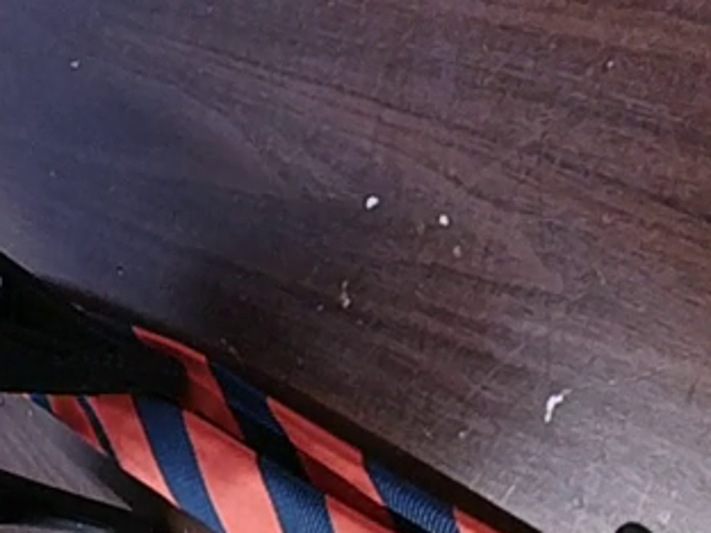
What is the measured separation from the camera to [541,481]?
0.162 metres

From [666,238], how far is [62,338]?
173 millimetres

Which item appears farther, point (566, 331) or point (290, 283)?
point (290, 283)

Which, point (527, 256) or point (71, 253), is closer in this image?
point (527, 256)

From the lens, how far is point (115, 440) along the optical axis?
24.1cm

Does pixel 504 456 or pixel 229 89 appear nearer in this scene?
pixel 504 456

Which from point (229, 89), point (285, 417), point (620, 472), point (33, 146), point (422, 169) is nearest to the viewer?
point (620, 472)

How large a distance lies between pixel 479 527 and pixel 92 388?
0.113 metres

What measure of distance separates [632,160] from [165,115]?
15.5 cm

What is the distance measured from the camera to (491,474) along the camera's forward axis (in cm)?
17.0

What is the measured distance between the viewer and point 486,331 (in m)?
0.171

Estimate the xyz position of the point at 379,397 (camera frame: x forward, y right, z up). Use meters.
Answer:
(0.190, 0.006, -0.032)

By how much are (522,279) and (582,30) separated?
54mm

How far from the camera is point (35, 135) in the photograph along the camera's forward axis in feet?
0.996

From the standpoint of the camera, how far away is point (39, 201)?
0.301m

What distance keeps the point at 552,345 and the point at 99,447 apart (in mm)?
164

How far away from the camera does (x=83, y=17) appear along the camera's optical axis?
280 millimetres

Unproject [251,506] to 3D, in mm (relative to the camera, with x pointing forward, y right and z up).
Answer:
(202, -27, -66)

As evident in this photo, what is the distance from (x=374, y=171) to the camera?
0.624 feet

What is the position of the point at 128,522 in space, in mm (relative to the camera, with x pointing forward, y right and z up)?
(244, -74, -88)

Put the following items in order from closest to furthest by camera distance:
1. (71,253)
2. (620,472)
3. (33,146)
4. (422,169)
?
(620,472) < (422,169) < (71,253) < (33,146)

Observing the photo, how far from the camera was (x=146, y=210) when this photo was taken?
25.2 centimetres

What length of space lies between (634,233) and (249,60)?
0.407 ft
